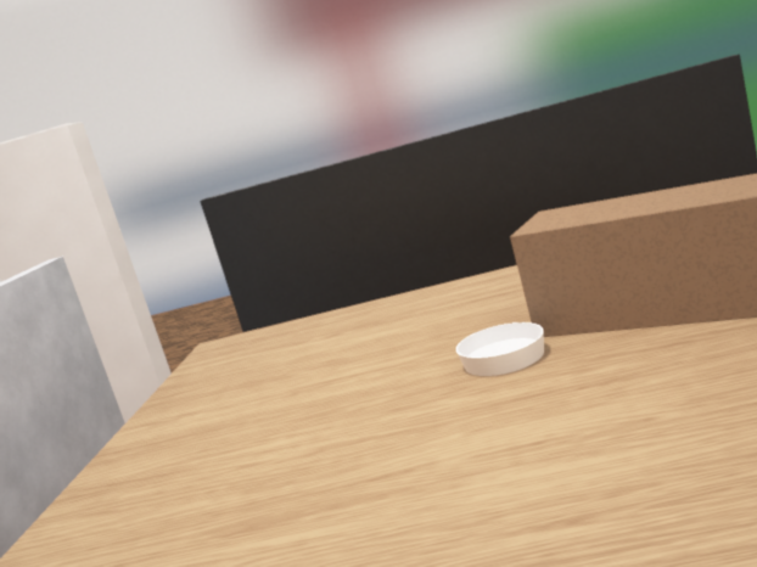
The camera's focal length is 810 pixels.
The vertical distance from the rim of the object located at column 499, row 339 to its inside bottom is 1.3 cm.
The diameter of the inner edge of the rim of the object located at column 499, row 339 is 7.2 cm.
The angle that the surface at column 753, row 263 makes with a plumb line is 0 degrees.
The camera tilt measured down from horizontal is 13 degrees.
